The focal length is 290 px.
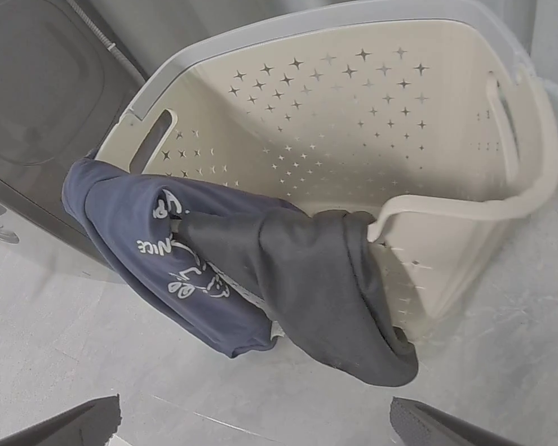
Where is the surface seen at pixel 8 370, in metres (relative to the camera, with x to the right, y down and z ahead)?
(-0.912, 0.485, 0.660)

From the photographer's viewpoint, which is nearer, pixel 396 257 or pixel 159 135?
pixel 396 257

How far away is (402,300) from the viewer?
24.3 cm

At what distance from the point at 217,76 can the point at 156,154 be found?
137 millimetres

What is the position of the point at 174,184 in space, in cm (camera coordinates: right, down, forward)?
(-8.0, -3.0, 21.7)

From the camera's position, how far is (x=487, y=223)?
0.123m

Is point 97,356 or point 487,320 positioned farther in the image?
point 97,356

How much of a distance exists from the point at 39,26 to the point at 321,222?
1.922 ft

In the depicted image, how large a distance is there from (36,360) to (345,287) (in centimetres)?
95.9

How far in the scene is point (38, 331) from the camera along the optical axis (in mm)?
698

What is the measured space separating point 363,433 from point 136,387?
443mm

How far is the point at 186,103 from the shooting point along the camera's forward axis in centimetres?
37.8

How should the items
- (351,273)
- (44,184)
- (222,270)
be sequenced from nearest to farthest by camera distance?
(351,273), (222,270), (44,184)

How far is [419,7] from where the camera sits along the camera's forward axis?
9.51 inches

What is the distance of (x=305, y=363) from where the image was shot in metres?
0.429

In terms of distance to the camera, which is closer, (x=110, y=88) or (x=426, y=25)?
(x=426, y=25)

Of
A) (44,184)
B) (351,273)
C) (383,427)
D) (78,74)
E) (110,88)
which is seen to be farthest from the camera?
(110,88)

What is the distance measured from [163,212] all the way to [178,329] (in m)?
0.421

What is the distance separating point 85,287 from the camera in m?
0.712

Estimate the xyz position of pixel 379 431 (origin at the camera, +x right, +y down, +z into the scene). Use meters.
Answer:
(0.148, 0.287, 0.341)

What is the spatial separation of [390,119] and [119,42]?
0.623 m

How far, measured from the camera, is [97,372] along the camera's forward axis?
1.789ft

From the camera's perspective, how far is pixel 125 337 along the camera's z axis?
0.575m
